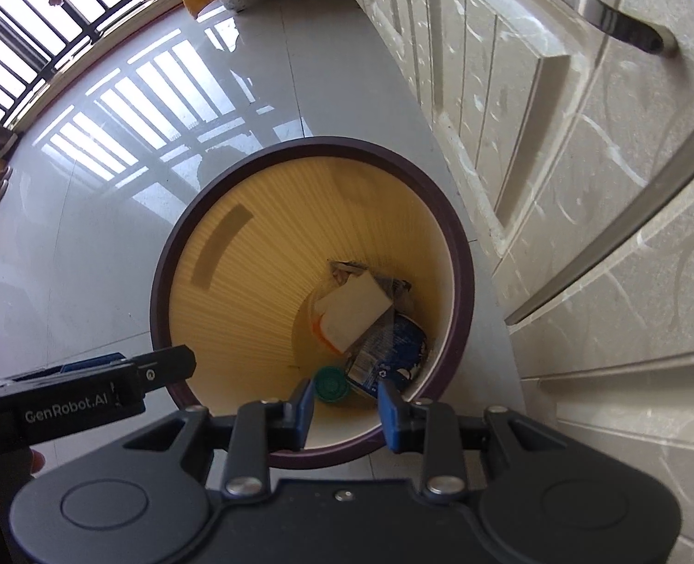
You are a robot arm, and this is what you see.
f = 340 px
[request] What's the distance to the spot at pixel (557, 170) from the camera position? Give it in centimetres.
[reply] about 16.8 cm
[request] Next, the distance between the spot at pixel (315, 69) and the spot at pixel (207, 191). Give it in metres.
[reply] about 0.551 m
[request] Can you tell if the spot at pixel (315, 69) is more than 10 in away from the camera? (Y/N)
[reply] Y
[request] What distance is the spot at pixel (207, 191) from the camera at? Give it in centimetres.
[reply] about 26.8 cm
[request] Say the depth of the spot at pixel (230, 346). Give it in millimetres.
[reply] about 318 mm
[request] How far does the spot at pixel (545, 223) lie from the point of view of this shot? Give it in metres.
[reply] about 0.207 m
